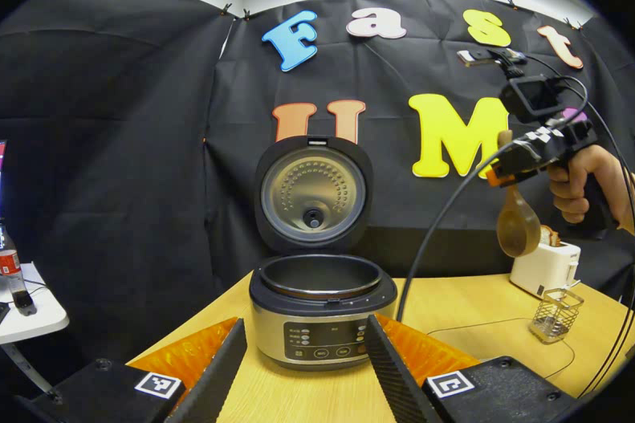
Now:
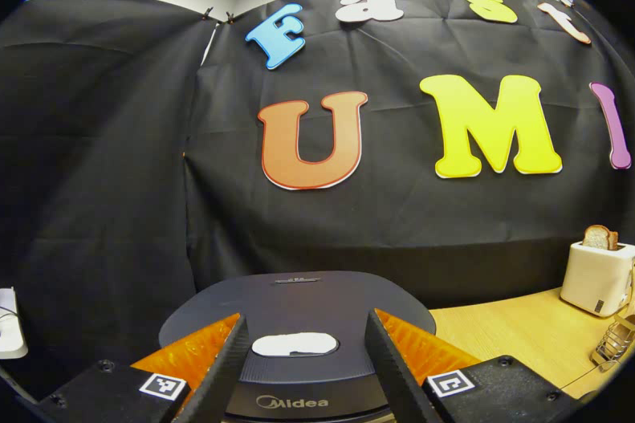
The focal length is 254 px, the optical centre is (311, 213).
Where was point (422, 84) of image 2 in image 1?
[410, 101]
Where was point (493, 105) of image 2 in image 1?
[466, 122]
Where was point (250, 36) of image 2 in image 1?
[267, 37]
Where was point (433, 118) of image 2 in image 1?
[415, 129]
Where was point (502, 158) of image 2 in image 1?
[466, 165]
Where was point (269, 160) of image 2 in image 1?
hidden
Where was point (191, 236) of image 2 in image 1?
[207, 211]
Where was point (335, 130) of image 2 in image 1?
[336, 131]
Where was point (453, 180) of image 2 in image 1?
[426, 178]
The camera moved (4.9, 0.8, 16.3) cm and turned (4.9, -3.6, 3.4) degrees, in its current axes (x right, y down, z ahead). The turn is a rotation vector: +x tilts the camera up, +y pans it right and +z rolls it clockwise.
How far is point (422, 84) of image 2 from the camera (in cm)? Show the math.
In image 1: (410, 101)
Lens distortion: too large to triangulate
Depth by eye ≈ 50.0 cm
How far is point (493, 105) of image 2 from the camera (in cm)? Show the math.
In image 1: (466, 122)
Lens distortion: too large to triangulate
Depth by eye ≈ 42.6 cm
